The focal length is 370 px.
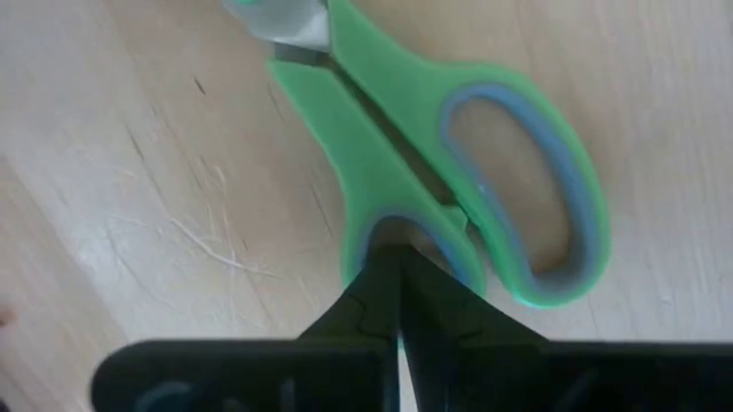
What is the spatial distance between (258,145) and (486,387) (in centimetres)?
7.0

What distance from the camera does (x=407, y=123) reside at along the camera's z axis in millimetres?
88

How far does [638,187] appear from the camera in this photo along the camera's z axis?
0.09 metres

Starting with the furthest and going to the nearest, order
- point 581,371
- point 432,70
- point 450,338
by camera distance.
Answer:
point 432,70 > point 450,338 > point 581,371

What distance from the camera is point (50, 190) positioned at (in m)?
0.10

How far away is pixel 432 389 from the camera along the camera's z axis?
0.07m

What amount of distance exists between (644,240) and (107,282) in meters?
0.15

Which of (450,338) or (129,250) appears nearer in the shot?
(450,338)

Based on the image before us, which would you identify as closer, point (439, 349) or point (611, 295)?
point (439, 349)

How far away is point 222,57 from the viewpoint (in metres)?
0.09

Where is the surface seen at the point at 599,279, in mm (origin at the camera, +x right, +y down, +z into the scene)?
(62, 19, 97)

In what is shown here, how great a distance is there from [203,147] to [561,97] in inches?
3.45

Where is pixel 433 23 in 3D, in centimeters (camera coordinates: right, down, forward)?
(1.6, -4.2, 8.4)

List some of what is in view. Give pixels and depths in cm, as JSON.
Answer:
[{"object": "narrower green handle", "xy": [384, 229], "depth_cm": 9.6}]

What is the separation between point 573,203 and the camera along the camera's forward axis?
0.299 feet

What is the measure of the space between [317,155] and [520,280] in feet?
0.20

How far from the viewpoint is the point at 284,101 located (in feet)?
0.28

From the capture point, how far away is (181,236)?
100 mm
